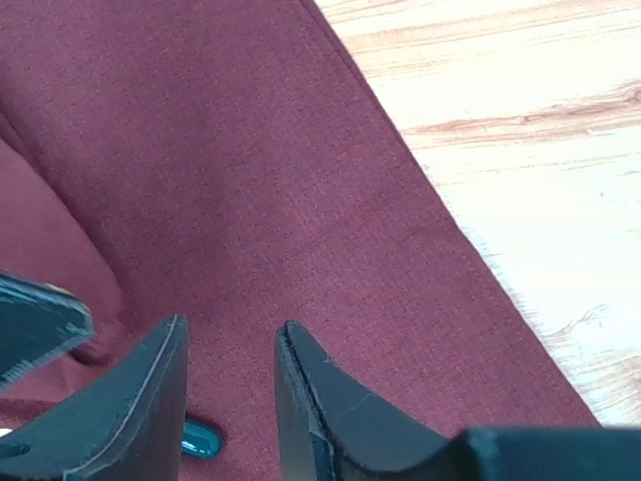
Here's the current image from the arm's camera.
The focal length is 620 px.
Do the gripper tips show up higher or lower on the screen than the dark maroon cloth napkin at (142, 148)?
lower

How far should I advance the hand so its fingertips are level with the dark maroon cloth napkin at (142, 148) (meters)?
0.180

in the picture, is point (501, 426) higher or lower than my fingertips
lower

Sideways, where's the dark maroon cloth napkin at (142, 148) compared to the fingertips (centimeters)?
4.7 to the left

